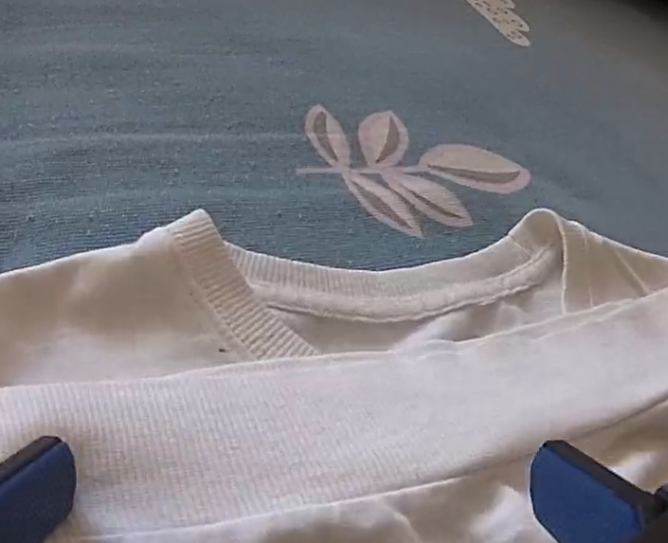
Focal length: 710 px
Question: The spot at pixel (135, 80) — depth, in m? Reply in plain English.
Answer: From where the picture was taken, the spot at pixel (135, 80) is about 0.275 m away.

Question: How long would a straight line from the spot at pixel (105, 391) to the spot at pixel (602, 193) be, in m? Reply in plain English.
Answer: A straight line from the spot at pixel (105, 391) to the spot at pixel (602, 193) would be 0.289 m long.

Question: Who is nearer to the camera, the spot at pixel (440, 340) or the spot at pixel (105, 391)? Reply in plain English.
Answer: Of the spot at pixel (440, 340) and the spot at pixel (105, 391), the camera is closer to the spot at pixel (105, 391).

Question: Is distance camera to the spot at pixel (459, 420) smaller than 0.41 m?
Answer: yep

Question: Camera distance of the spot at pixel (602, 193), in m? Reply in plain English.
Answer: The spot at pixel (602, 193) lies at roughly 0.361 m from the camera.

